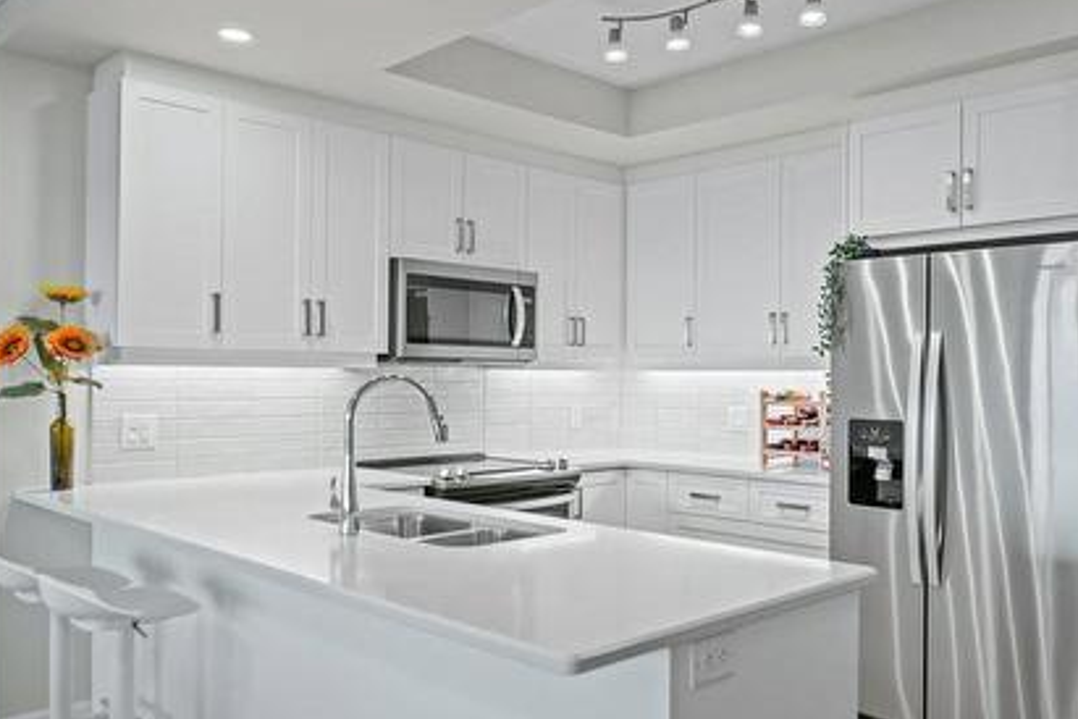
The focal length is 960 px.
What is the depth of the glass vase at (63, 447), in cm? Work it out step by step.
Edges: (62, 392), (62, 491)
Actual size: about 33.0 cm
Apparent size = 491 - 392 = 99 px
Distance from the camera = focal length * actual size / apparent size = 960 * 33.0 / 99 = 320.0 cm
